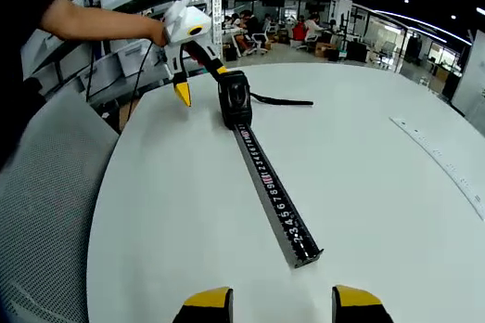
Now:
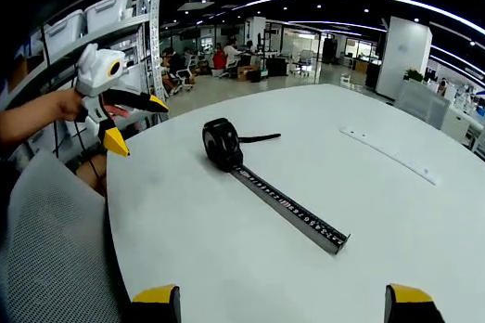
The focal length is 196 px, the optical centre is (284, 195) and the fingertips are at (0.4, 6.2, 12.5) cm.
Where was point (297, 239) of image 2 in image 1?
[264, 231]
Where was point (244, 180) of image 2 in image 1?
[240, 141]
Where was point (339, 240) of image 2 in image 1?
[308, 251]
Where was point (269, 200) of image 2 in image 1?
[252, 170]
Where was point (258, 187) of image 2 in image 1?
[249, 151]
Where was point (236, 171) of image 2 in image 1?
[238, 130]
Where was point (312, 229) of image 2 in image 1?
[280, 223]
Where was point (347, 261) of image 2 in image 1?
[309, 283]
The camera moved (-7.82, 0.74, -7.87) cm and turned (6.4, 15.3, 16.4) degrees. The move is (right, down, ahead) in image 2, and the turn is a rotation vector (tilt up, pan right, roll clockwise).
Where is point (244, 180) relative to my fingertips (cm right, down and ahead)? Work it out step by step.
Match in image 1: (240, 141)
Lens distortion: small
Corrected for the turn = (240, 141) rotated by (-6.4, -15.3, -16.4) degrees = (170, 183)
Disparity in x = 170 - 244 = -74 px
Pixels from centre = 170 - 284 = -114 px
Depth = (focal length * move right - pixels from centre * move ahead) / disparity = (196 * (-7.82) - (-114) * (-7.87)) / (-74) = (-1532.72 - 897.18) / (-74) = -2429.9 / (-74) = 32.8 cm
Right of the camera = (x - centre x) * depth / focal length = (244 - 284) * 32.8 / 196 = -6.7 cm
Down from the camera = (y - centre y) * depth / focal length = (180 - 195) * 32.8 / 196 = -2.5 cm
From the fingertips = (right, down, depth) - fingertips = (-6.7, -2.5, 32.8) - (0.4, 6.2, 12.5) = (-7.1, -8.7, 20.3) cm
Would the fingertips close on that exact spot? no
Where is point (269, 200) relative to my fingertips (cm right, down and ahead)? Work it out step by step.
Match in image 1: (252, 170)
Lens distortion: small
Corrected for the turn = (252, 170) rotated by (-6.4, -15.3, -16.4) degrees = (192, 209)
Disparity in x = 192 - 269 = -77 px
Pixels from centre = 192 - 284 = -92 px
Depth = (focal length * move right - pixels from centre * move ahead) / disparity = (196 * (-7.82) - (-92) * (-7.87)) / (-77) = (-1532.72 - 724.04) / (-77) = -2256.76 / (-77) = 29.3 cm
Right of the camera = (x - centre x) * depth / focal length = (269 - 284) * 29.3 / 196 = -2.2 cm
Down from the camera = (y - centre y) * depth / focal length = (200 - 195) * 29.3 / 196 = 0.7 cm
From the fingertips = (right, down, depth) - fingertips = (-2.2, 0.7, 29.3) - (0.4, 6.2, 12.5) = (-2.6, -5.5, 16.8) cm
Would the fingertips close on that exact spot? no
